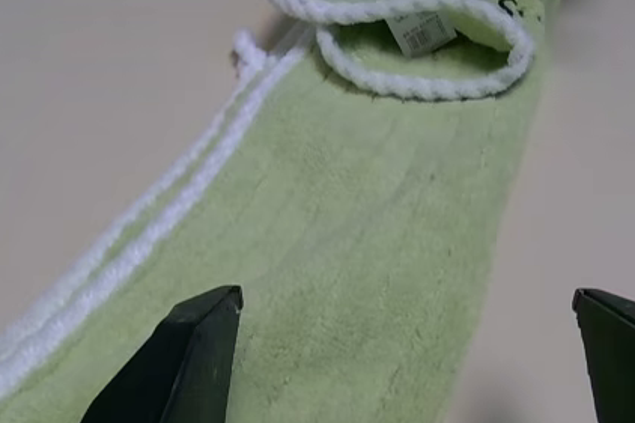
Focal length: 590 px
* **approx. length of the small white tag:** 1.0 in
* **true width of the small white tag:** 0.7 in
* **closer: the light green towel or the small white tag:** The light green towel
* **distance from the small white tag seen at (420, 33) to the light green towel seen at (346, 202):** 4.0 in
